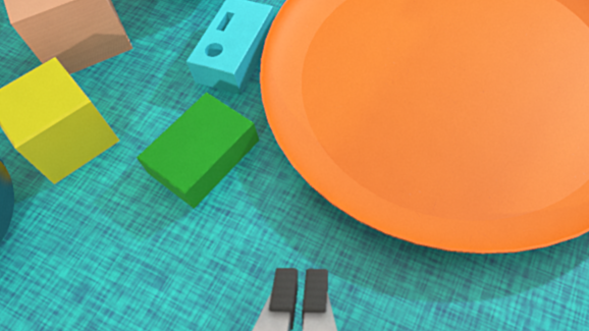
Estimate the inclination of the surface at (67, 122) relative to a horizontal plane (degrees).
89 degrees
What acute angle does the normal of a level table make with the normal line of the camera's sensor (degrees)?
30 degrees
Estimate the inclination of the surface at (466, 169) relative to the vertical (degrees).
90 degrees
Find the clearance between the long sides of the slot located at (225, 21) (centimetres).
0.6 centimetres
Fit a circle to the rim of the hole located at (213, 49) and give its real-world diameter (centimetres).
1.2 centimetres
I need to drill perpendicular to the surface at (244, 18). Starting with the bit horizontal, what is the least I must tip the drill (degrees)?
90 degrees
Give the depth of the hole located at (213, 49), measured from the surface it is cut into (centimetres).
0.8 centimetres
